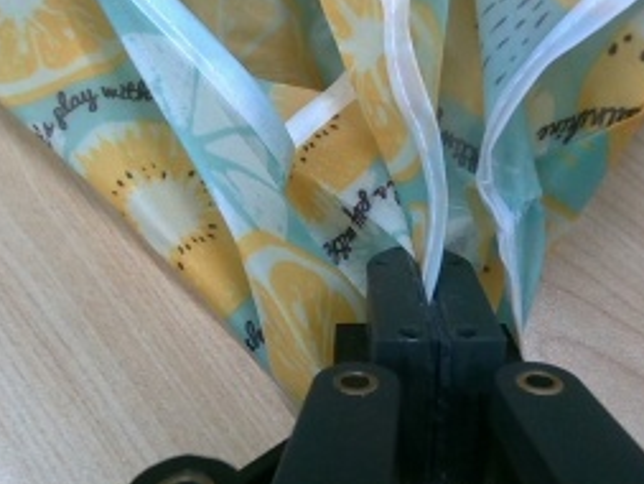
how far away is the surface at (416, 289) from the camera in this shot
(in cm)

9 cm

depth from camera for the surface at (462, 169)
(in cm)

10 cm

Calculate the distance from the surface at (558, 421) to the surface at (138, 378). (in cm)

9 cm

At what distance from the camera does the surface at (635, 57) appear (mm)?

105 mm

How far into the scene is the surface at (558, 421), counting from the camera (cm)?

6 cm

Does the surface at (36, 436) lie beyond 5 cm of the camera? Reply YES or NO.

YES

